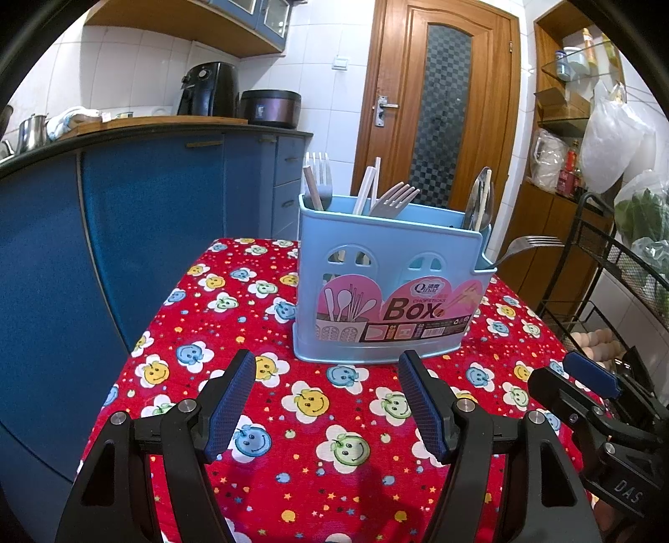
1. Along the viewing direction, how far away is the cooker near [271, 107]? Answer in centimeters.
98.0 cm
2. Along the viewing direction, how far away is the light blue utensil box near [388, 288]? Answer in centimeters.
19.6 cm
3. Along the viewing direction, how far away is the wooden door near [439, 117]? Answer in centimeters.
106.9 cm
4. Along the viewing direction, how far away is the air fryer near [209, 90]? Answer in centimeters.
67.9 cm
